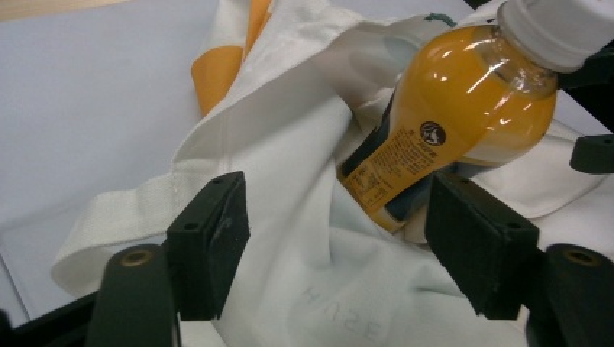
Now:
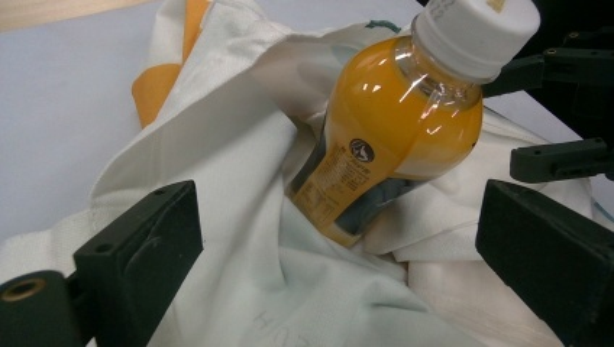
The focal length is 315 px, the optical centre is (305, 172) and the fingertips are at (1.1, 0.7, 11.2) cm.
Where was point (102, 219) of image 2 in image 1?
[181, 183]
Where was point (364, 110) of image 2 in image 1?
[440, 93]
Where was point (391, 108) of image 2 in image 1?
[468, 92]
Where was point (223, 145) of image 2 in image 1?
[285, 125]
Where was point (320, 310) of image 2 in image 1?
[370, 288]
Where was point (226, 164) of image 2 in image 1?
[286, 143]
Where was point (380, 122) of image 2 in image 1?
[455, 105]
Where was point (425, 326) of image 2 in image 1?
[468, 312]
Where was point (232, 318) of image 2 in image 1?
[282, 290]
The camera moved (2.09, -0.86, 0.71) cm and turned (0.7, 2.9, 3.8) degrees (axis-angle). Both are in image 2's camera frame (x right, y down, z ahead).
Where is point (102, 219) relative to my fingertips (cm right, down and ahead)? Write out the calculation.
In image 1: (181, 183)
Lens distortion: small
With the camera's turn undone = (181, 183) rotated by (-0.7, -2.9, -3.8) degrees = (163, 196)
Shift in x = 163 - 102 = 61 px
Pixels from centre = 163 - 305 = -142 px
Depth = (focal length · move right - pixels from centre · move ahead) / shift = (315 · 2.09 - (-142) · 0.71) / 61 = (658.35 - (-100.82)) / 61 = 759.17 / 61 = 12.4 cm
Right of the camera = (x - centre x) · depth / focal length = (102 - 305) · 12.4 / 315 = -8.0 cm
Down from the camera = (y - centre y) · depth / focal length = (219 - 172) · 12.4 / 315 = 1.9 cm
Offset = (right, down, depth) - fingertips = (-8.0, 1.9, 12.4) - (1.1, 0.7, 11.2) = (-9.1, 1.2, 1.2) cm
Between the fingers? no
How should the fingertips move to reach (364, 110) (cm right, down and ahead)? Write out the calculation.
In image 1: (440, 93)
Lens distortion: small
With the camera's turn undone = (440, 93) rotated by (-0.7, -2.9, -3.8) degrees = (416, 91)
Shift in x = 416 - 364 = 52 px
Pixels from centre = 416 - 305 = 111 px
Depth = (focal length · move right - pixels from centre · move ahead) / shift = (315 · 2.09 - 111 · 0.71) / 52 = (658.35 - 78.81) / 52 = 579.54 / 52 = 11.1 cm
Right of the camera = (x - centre x) · depth / focal length = (364 - 305) · 11.1 / 315 = 2.1 cm
Down from the camera = (y - centre y) · depth / focal length = (110 - 172) · 11.1 / 315 = -2.2 cm
Offset = (right, down, depth) - fingertips = (2.1, -2.2, 11.1) - (1.1, 0.7, 11.2) = (1.0, -2.9, -0.1) cm
Between the fingers? no
